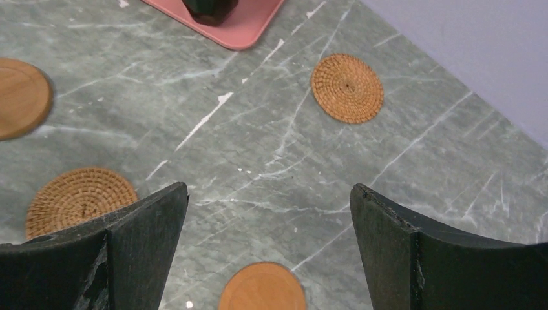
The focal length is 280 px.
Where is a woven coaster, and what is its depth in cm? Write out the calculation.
Pixel: (347, 86)
Edge pixels: (317, 65), (377, 113)
Size in pixels = sqrt((377 - 317)^2 + (113 - 65)^2) = 77 px
Real size: about 10.5 cm
Depth = focal length * real size / size in pixels = 280 * 10.5 / 77 = 38.2 cm
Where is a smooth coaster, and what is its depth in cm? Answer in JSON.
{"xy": [25, 90], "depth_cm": 28.8}
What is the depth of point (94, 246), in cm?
7.5
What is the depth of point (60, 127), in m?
0.292
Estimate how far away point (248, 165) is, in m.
0.327
